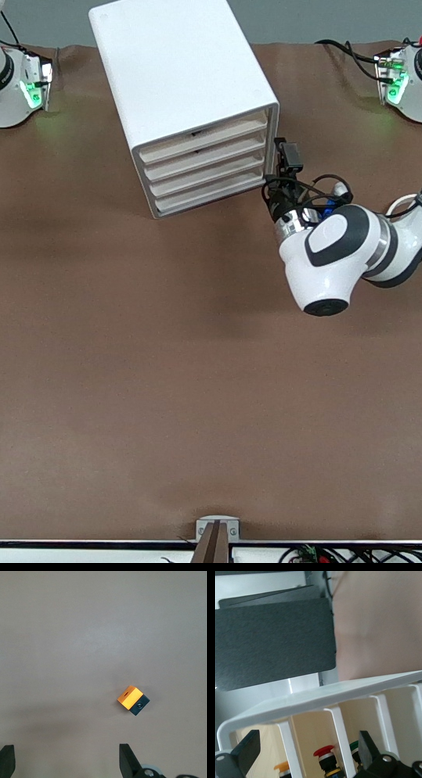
- Exercise: find the lateral displacement from the fingertips to the orange block at column 131, row 699. Give it in millimetres. Use signs: + is right.
= 184
- Forward gap along the gripper's pointing direction between gripper tips and the orange block at column 131, row 699? Give it in millimetres.
= 406
